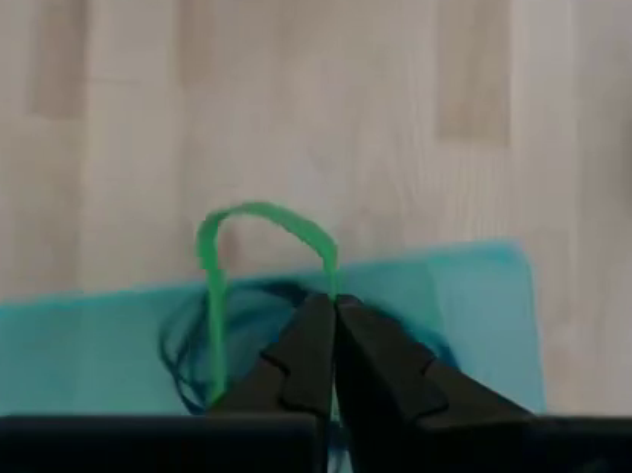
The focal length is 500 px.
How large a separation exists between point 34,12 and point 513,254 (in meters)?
0.287

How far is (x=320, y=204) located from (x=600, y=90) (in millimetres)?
193

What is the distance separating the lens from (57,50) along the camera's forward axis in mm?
232

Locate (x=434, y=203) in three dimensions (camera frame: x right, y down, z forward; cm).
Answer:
(6.6, -1.9, 28.3)

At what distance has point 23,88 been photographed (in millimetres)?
228

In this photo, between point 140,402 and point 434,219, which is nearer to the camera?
point 140,402

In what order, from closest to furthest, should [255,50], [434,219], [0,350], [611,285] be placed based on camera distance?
[0,350]
[255,50]
[434,219]
[611,285]

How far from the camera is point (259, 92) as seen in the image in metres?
0.258

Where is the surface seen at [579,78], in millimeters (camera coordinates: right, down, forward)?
(160, -96, 309)

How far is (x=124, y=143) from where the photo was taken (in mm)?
240

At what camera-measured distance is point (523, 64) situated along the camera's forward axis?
299 mm

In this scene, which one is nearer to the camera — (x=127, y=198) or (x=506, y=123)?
(x=127, y=198)

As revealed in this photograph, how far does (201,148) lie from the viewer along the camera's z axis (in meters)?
0.250

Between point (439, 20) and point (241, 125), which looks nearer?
point (241, 125)

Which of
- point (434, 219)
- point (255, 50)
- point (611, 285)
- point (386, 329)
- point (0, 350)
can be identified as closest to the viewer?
point (386, 329)

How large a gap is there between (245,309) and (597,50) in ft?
0.870

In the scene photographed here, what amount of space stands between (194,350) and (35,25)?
17.9cm

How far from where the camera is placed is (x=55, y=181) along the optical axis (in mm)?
231

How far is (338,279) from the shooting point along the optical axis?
267 mm

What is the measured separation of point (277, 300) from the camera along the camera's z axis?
25.8 cm

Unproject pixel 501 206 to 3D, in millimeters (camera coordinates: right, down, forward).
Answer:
(107, -18, 294)

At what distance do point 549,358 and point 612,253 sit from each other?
0.252 ft

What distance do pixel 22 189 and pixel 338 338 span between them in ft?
0.671
